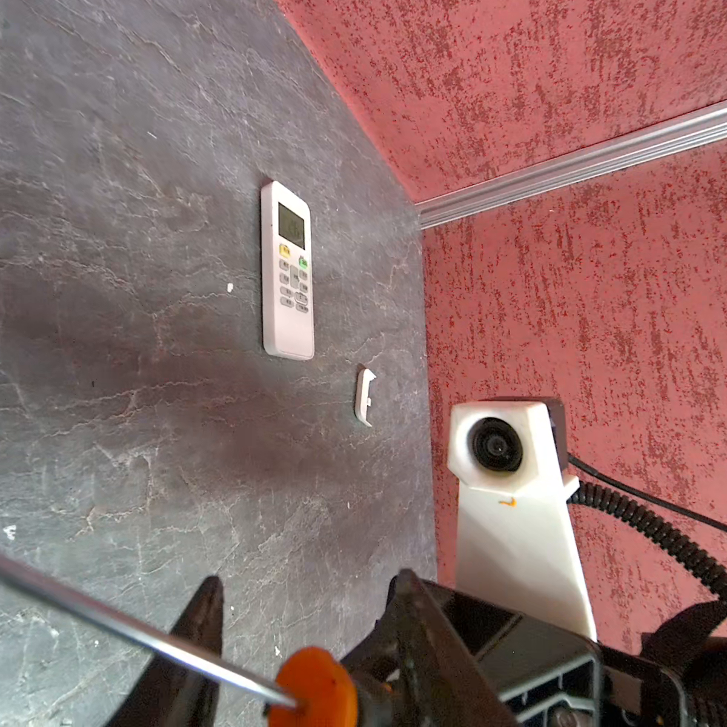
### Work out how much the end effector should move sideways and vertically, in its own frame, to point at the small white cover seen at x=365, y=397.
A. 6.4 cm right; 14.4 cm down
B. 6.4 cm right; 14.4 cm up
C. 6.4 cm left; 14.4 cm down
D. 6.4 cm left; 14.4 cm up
A.

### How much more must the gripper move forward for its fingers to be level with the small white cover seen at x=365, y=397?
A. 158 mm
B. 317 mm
B.

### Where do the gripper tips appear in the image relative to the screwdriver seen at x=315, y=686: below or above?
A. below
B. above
B.

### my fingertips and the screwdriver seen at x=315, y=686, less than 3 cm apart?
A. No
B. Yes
B.

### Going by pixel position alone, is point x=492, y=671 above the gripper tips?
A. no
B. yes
A.

